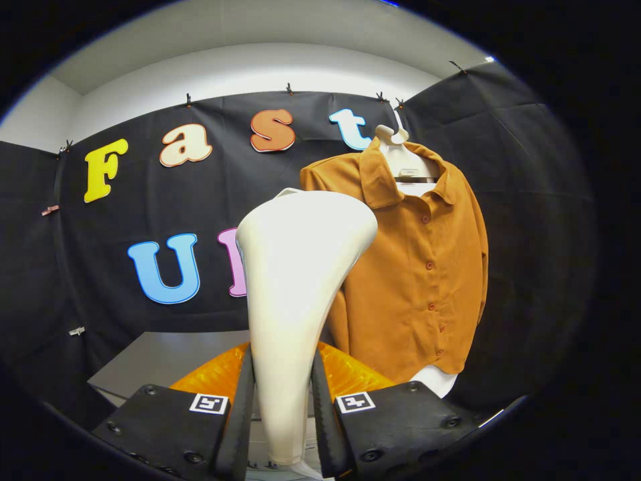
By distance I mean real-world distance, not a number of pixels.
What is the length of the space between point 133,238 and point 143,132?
23.03 inches

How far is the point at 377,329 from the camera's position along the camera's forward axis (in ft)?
1.20

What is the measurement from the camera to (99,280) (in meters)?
0.59

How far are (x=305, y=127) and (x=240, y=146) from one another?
318 millimetres

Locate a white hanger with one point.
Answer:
(400, 150)

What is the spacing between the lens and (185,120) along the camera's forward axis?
71.2 centimetres

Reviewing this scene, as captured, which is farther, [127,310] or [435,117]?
[435,117]

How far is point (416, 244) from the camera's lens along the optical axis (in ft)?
1.25

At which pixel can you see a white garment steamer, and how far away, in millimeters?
(294, 280), 116 millimeters

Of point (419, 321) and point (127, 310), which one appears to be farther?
point (127, 310)

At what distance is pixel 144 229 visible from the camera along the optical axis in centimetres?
68.2

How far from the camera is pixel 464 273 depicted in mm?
405

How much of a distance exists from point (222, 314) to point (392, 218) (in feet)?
2.55

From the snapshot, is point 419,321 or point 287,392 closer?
point 287,392

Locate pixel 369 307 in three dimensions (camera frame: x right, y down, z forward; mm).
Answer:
(90, 133, 364)

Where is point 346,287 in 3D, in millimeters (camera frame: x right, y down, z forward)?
(46, 89, 357)

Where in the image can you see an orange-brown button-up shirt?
[418,267]

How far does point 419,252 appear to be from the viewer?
15.10 inches

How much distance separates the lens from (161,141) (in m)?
0.68

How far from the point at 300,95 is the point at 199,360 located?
1.28m
